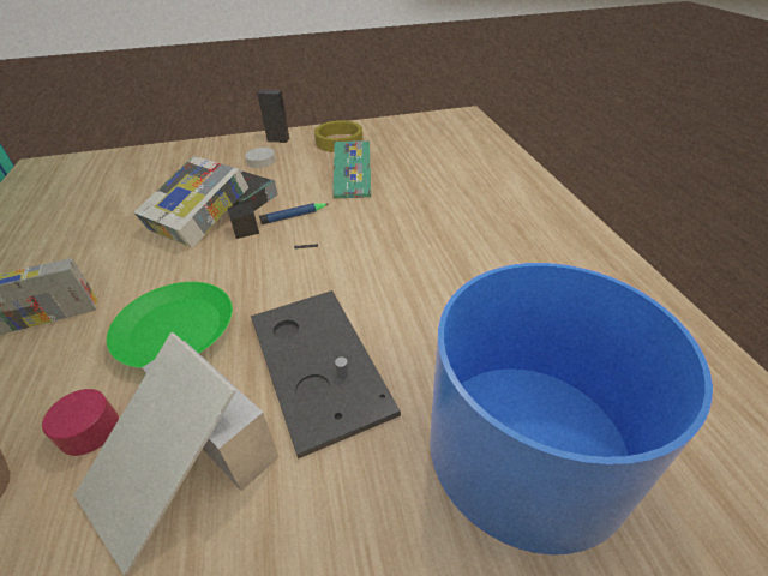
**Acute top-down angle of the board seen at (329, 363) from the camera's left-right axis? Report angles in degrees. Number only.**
65

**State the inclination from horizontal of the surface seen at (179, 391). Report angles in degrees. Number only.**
38

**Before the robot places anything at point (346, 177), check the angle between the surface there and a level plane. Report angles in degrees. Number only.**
17

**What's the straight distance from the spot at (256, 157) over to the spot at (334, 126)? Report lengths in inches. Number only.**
7

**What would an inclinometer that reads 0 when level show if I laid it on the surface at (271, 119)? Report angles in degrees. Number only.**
90

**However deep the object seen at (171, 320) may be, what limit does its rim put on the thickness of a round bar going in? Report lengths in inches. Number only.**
5

